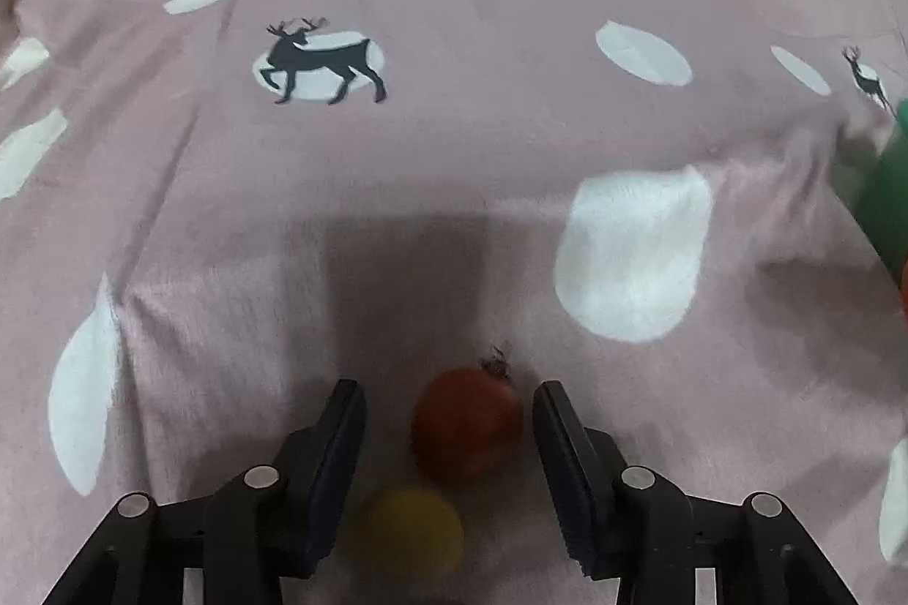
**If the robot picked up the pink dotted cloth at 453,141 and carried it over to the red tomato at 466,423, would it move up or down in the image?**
down

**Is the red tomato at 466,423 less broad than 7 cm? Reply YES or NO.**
YES.

